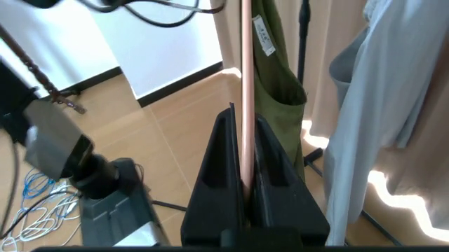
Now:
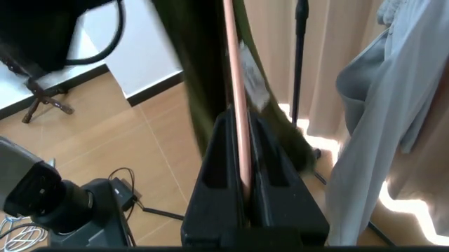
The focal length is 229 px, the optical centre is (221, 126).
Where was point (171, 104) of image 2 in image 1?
[180, 105]
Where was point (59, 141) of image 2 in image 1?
hidden
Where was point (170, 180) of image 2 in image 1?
[178, 175]
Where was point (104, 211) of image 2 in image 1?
[128, 183]
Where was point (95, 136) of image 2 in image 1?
[106, 134]
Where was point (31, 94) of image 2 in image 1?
[48, 93]
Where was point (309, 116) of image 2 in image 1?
[311, 116]
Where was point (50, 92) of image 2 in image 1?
[64, 93]
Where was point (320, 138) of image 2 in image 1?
[322, 138]
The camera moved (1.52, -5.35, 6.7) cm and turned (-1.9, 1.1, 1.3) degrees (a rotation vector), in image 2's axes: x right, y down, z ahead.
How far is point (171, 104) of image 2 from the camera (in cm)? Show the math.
Match in image 1: (180, 105)
Lens distortion: small
Without the rotation = (180, 105) rotated by (1.9, -1.1, -1.3) degrees = (175, 98)
Parallax in y = 98 - 104 = -6 px, too small to triangulate
Depth by eye: about 182.6 cm
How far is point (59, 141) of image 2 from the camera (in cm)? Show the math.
Match in image 1: hidden, so can't triangulate
Depth by eye: about 191.3 cm
